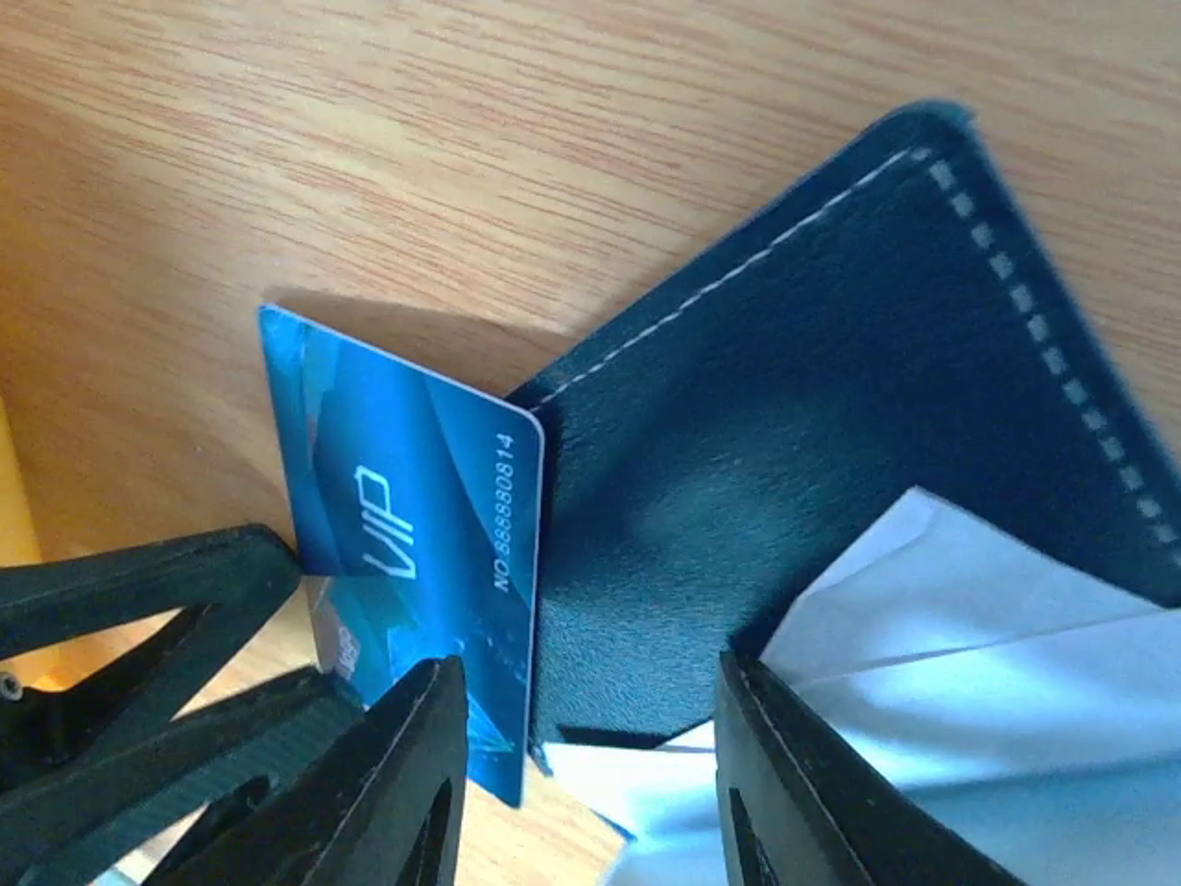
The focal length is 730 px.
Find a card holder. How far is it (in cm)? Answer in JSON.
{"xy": [879, 340], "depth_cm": 7.5}
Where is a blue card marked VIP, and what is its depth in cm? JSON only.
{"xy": [412, 469], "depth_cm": 10.9}
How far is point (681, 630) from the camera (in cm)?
10.4
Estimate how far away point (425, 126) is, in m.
0.087
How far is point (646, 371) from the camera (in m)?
0.088
